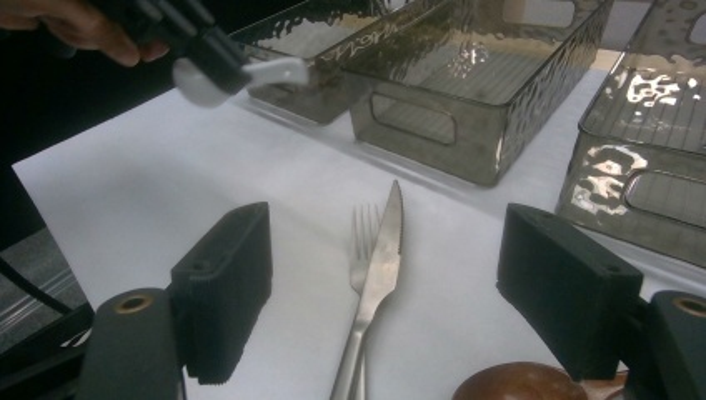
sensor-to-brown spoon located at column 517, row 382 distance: 6.8 inches.
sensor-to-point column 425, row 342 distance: 8.4 inches.
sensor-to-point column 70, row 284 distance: 47.2 inches.
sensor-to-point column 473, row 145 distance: 10.7 inches.
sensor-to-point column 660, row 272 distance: 8.7 inches.
